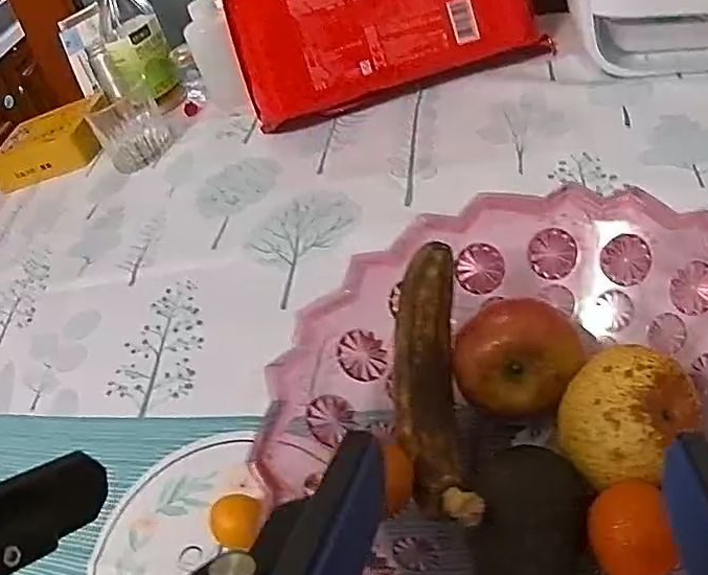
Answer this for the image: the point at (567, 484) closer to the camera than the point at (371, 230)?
Yes.
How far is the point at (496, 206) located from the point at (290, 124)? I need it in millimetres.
Approximately 341 mm.
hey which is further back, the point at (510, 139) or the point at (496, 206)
The point at (510, 139).
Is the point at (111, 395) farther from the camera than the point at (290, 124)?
No.
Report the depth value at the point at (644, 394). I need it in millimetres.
Approximately 253 mm.
